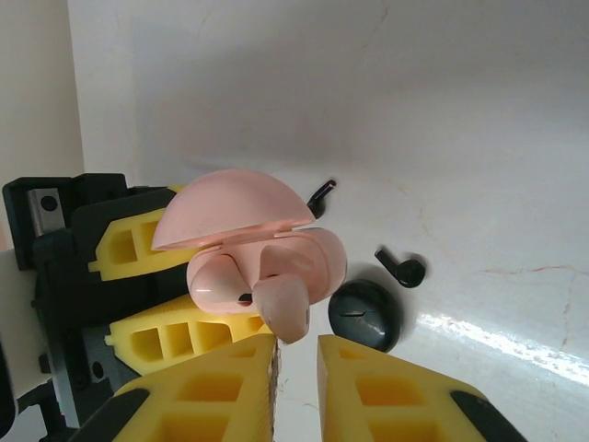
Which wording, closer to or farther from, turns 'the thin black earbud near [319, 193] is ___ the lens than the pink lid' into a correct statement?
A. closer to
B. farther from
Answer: B
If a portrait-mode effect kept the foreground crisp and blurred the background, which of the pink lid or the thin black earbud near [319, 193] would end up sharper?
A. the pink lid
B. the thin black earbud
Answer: A
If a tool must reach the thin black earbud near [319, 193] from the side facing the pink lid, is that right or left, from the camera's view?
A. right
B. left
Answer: B
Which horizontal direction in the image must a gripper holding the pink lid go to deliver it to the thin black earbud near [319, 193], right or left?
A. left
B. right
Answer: B
